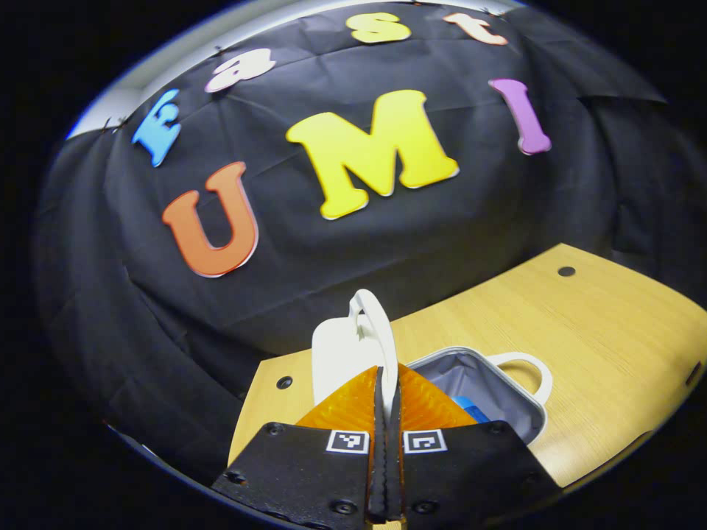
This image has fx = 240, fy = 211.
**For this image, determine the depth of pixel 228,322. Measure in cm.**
67.2

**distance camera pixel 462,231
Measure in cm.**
56.9

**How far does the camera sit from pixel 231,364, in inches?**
28.7

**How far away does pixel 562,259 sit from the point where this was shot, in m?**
0.512

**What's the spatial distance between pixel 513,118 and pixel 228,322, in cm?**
113.8

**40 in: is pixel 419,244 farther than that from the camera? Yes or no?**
No.

